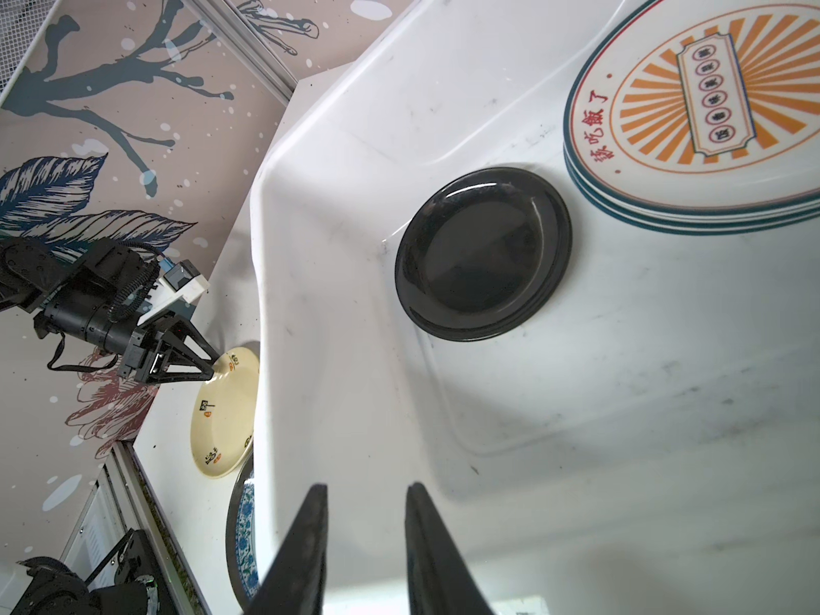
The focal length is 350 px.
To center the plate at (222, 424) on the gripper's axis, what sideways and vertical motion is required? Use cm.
It's 18.7 cm left and 25.5 cm down.

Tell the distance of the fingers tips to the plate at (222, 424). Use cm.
The gap is 42.4 cm.

